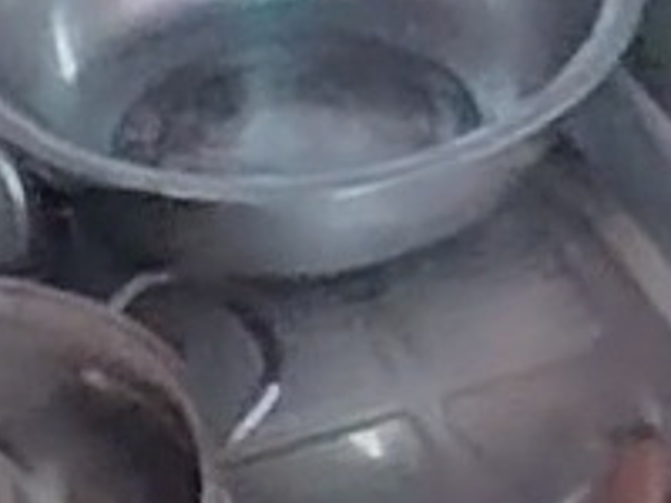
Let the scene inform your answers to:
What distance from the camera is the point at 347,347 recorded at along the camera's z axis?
38.28 inches

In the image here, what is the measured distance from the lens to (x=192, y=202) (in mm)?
992

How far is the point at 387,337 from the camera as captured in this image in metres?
0.983

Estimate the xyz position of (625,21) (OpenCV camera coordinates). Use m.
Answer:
(0.135, -0.107, 0.977)

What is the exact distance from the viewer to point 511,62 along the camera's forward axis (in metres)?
1.053

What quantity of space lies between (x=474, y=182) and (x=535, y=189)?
46 millimetres

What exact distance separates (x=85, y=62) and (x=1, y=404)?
27.4 cm

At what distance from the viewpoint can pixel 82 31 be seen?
1075 mm

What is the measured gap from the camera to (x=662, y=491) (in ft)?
2.734

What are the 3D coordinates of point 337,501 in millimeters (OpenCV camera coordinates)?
(1, 107, 894)

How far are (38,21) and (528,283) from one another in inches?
10.65

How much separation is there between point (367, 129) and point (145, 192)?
14.1cm

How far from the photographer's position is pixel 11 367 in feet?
2.765

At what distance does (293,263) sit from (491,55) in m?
0.159

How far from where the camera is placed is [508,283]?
100.9 centimetres

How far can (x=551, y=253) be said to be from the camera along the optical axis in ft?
3.334

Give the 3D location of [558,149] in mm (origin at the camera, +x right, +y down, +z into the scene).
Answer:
(110, -50, 1029)
